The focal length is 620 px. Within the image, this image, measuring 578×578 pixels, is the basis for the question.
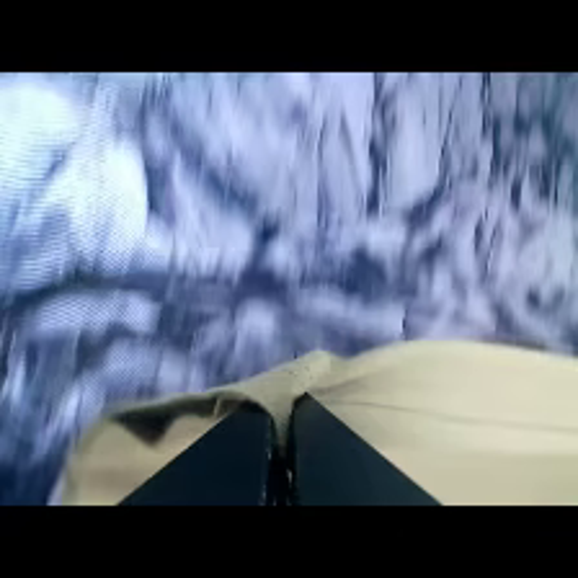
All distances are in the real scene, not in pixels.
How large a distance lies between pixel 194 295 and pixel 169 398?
0.049 meters

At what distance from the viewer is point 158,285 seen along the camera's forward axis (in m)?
0.276

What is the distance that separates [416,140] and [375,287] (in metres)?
0.084

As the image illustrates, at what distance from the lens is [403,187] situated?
33.8cm

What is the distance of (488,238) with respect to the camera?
1.237 ft

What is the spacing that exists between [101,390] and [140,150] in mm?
105

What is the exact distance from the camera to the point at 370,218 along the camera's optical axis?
1.083 ft

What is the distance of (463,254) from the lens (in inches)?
14.48

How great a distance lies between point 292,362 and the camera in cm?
31.3

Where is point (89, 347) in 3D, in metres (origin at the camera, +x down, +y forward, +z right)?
(0.020, 0.263, -0.077)

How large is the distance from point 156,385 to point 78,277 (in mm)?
61

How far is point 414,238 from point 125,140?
0.170 m

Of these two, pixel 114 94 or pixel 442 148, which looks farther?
pixel 442 148

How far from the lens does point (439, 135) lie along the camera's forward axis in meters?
0.346

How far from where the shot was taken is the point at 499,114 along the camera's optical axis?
1.203 ft

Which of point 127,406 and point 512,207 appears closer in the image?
point 127,406

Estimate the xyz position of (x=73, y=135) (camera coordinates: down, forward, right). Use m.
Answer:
(-0.066, 0.249, -0.079)

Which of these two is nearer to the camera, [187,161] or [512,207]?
[187,161]

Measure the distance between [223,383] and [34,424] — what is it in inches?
3.42

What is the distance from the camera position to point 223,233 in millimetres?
288

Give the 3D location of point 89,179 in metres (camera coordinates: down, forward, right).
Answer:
(-0.049, 0.254, -0.074)
